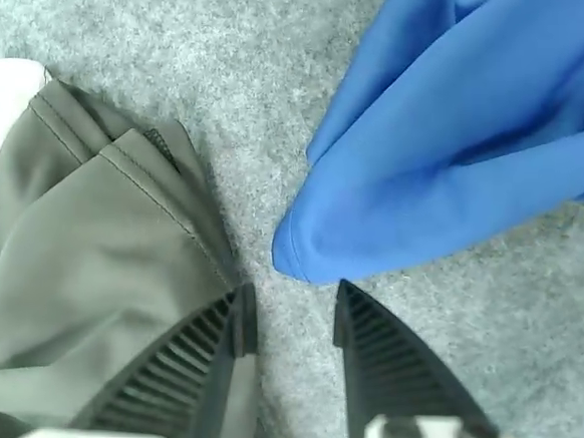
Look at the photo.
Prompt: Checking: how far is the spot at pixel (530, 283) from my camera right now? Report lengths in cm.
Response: Estimated at 22 cm.

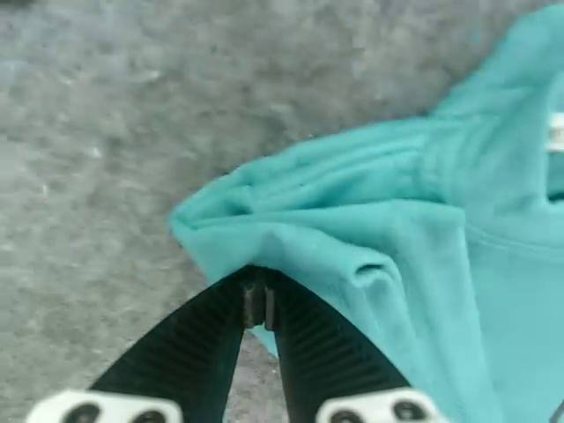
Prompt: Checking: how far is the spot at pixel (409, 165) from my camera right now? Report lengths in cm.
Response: Estimated at 11 cm.

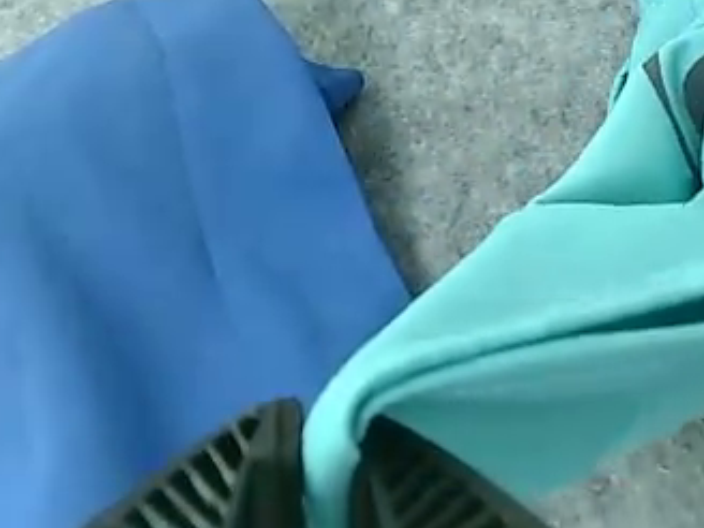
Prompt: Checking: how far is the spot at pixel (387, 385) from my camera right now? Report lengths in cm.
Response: Estimated at 12 cm.

